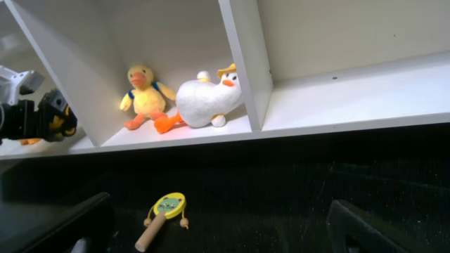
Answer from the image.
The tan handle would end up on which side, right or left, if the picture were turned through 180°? right
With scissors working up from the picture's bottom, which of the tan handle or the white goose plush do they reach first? the tan handle
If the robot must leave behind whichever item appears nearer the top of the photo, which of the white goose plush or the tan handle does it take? the tan handle
